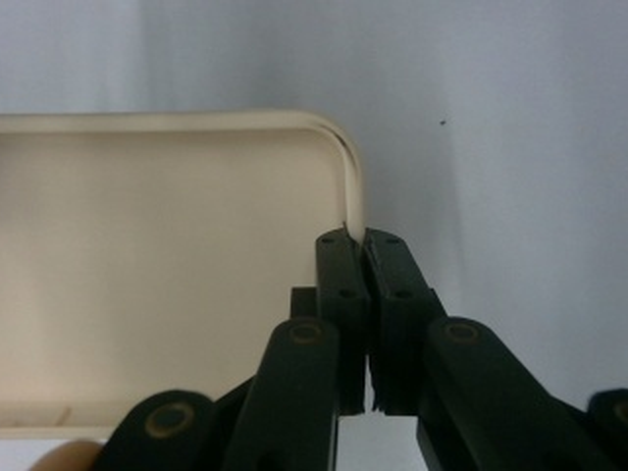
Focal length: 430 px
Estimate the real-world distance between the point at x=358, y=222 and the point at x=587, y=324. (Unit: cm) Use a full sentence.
Measured in 3D, the distance from the point at x=358, y=222 to the point at x=587, y=324 is 9.3 centimeters.
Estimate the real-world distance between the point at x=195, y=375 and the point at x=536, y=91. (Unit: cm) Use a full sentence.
Measured in 3D, the distance from the point at x=195, y=375 to the point at x=536, y=91 is 15.0 centimeters.
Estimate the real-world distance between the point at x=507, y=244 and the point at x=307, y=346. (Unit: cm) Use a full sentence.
Measured in 3D, the distance from the point at x=507, y=244 to the point at x=307, y=346 is 10.6 centimeters.
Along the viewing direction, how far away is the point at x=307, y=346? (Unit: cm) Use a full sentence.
The camera is separated from the point at x=307, y=346 by 6.7 centimeters.
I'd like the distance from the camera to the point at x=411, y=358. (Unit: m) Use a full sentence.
The point at x=411, y=358 has a depth from the camera of 0.076 meters.
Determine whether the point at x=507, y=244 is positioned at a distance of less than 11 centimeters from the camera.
no
